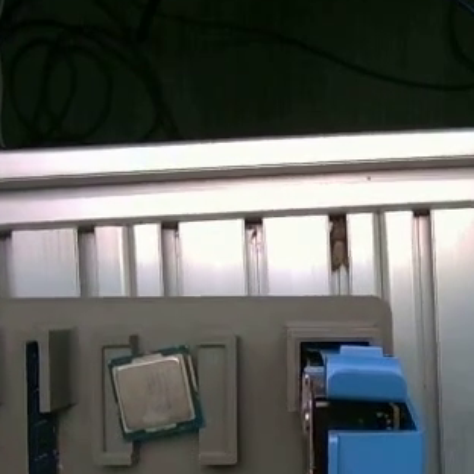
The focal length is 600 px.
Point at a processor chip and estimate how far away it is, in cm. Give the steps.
Location: (155, 385)
Edges: (148, 354), (164, 433)
Size in the image = sqrt((164 - 148)**2 + (433 - 354)**2) = 81 px
Physical size ~ 3.6 cm
Distance from the camera = focal length * physical size / size in the image = 600 * 3.6 / 81 = 26.7 cm
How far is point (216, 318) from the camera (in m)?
0.28
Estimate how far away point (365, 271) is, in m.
0.29
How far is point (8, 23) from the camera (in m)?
1.12
